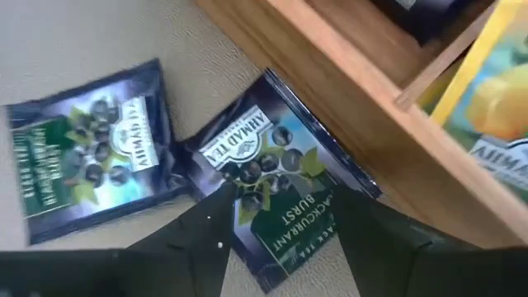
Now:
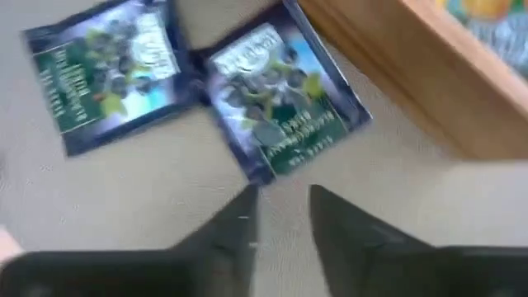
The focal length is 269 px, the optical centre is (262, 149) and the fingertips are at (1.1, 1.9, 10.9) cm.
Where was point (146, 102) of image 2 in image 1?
[120, 194]
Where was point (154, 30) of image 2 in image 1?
[138, 116]
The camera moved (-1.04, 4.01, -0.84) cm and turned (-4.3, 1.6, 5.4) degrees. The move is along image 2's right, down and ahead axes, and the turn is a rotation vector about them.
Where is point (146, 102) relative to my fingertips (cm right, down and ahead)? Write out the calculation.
Same point in image 1: (120, 194)
Lens distortion: small
With the camera's turn undone = (120, 194) rotated by (4.3, -1.6, -5.4) degrees = (116, 188)
Parallax in y = 188 - 102 = 86 px
Pixels from centre = 188 - 149 = 39 px
Depth = (focal length * move down - pixels from centre * move ahead) / parallax = (269 * 4.01 - 39 * (-0.84)) / 86 = (1078.69 - (-32.76)) / 86 = 1111.45 / 86 = 12.9 cm
Right of the camera = (x - centre x) * depth / focal length = (146 - 262) * 12.9 / 269 = -5.6 cm
Down from the camera = (y - centre y) * depth / focal length = (102 - 149) * 12.9 / 269 = -2.3 cm
From the fingertips = (right, down, depth) - fingertips = (-5.6, -2.3, 12.9) - (1.1, 1.9, 10.9) = (-6.7, -4.2, 2.0) cm
Would the fingertips close on that exact spot? no
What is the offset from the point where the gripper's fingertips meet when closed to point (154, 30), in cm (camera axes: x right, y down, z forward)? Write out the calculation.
Same point in image 1: (138, 116)
Lens distortion: small
With the camera's turn undone = (138, 116) rotated by (4.3, -1.6, -5.4) degrees = (124, 107)
Parallax in y = 107 - 30 = 77 px
Pixels from centre = 107 - 149 = -42 px
Depth = (focal length * move down - pixels from centre * move ahead) / parallax = (269 * 4.01 - (-42) * (-0.84)) / 77 = (1078.69 - 35.28) / 77 = 1043.41 / 77 = 13.6 cm
Right of the camera: about -5.5 cm
Down from the camera: about -6.1 cm
From the fingertips = (right, down, depth) - fingertips = (-5.5, -6.1, 13.6) - (1.1, 1.9, 10.9) = (-6.6, -8.0, 2.7) cm
Would the fingertips close on that exact spot? no
